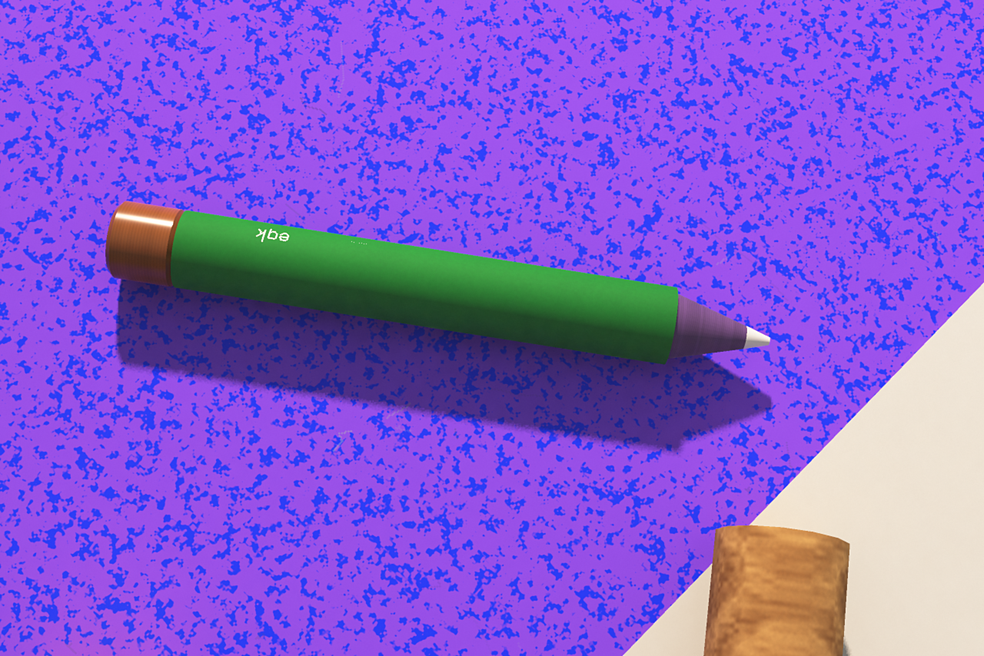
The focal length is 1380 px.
Input: What's the distance from my viewpoint to the marker seen at column 415, row 285? A rough figure will do. Answer in a sentence.
Output: The marker seen at column 415, row 285 sits 10in from the camera.
Input: What's the distance from my viewpoint to point column 1, row 289? A rough figure will do. Answer in a sentence.
Output: Point column 1, row 289 sits 11in from the camera.
Input: What's the distance from my viewpoint to point column 761, row 606? A rough figure will do. Answer in a sentence.
Output: Point column 761, row 606 sits 10in from the camera.
Input: What's the distance from my viewpoint to point column 706, row 636? A rough figure will do. Answer in a sentence.
Output: Point column 706, row 636 sits 10in from the camera.
Input: What's the distance from my viewpoint to point column 972, row 146? A rough figure will do. Answer in a sentence.
Output: Point column 972, row 146 sits 12in from the camera.
Input: What's the distance from my viewpoint to point column 215, row 381? A rough figure will do. Answer in a sentence.
Output: Point column 215, row 381 sits 11in from the camera.
Input: Measure how far point column 972, row 146 and the marker seen at column 415, row 285 are from each other. A rough figure will do. Answer in a sentence.
Output: The direct distance between point column 972, row 146 and the marker seen at column 415, row 285 works out to 5in.
